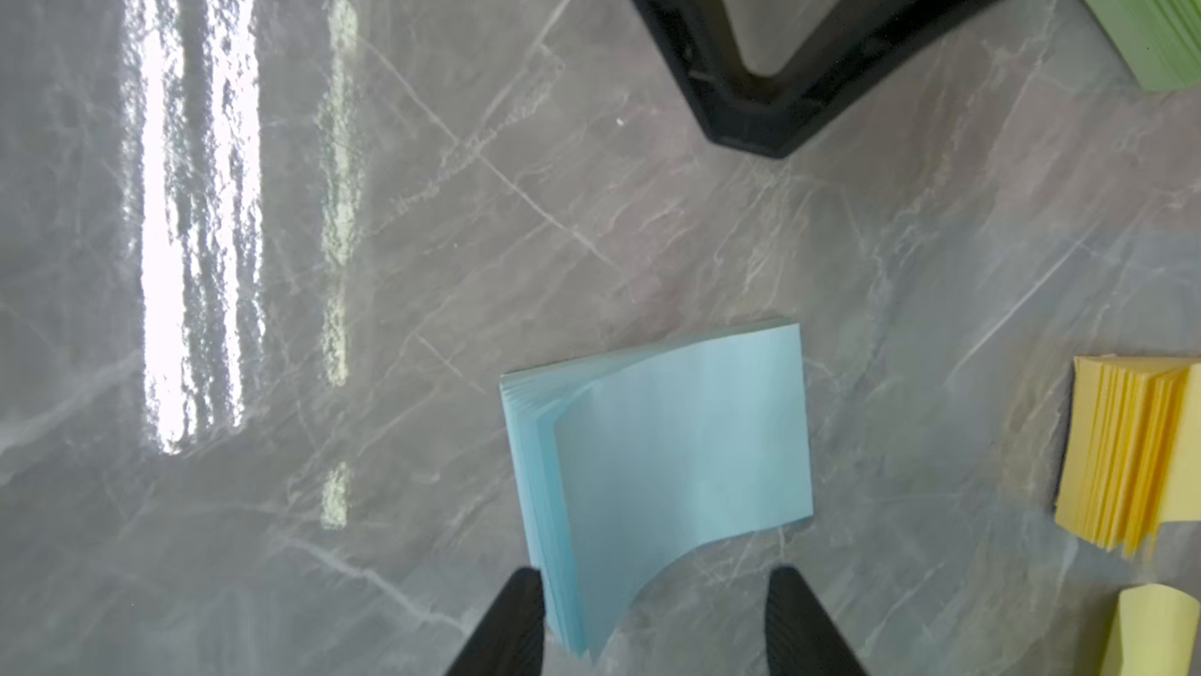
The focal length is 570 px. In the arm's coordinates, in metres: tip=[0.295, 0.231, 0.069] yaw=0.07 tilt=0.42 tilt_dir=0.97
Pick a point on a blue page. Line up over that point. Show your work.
Blue page: at (683, 441)
Going straight down, the gripper lands at: (617, 485)
Offset right in the picture ≈ 0.019 m
Offset up in the picture ≈ 0.004 m
Picture right, in the arm's axes = (cos(yaw), sin(yaw)) = (cos(0.07), sin(0.07)) = (0.998, 0.070)
Picture up, in the arm's axes = (-sin(yaw), cos(yaw)) = (-0.070, 0.998)
Move = offset right * picture right + offset up * picture up = 0.019 * (0.998, 0.070) + 0.004 * (-0.070, 0.998) = (0.019, 0.005) m
New position = tip + move = (0.295, 0.231) + (0.019, 0.005) = (0.314, 0.236) m
Distance to move = sqrt(0.019^2 + 0.005^2) = 0.01965 m
Lined up already (within 0.02 m)? 0.01965 < 0.02, so yes
